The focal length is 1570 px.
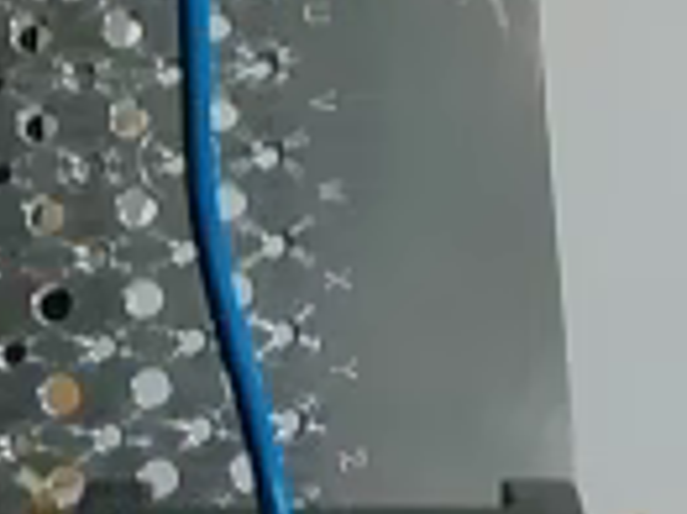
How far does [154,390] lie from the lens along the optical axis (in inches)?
13.47

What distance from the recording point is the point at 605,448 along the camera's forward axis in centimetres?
36.4

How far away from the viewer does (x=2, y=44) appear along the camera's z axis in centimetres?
34.6

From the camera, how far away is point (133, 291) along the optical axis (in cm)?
34.4

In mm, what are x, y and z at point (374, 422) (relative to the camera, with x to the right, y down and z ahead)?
(7, 36, 345)

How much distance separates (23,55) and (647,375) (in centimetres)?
15.9

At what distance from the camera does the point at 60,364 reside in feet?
1.115

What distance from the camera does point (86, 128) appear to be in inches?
13.61

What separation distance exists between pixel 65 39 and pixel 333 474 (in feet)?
0.366

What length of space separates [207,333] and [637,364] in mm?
101

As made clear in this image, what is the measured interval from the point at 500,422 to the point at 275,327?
54 mm

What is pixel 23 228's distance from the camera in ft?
1.122

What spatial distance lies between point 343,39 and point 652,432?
11.5cm

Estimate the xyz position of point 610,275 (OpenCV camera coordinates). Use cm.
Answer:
(6.2, 0.4, 36.6)

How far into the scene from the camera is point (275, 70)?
0.351m

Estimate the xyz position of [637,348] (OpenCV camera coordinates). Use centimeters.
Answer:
(6.8, 2.1, 36.7)

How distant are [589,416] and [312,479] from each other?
0.068 meters

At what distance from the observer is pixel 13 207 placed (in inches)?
13.48
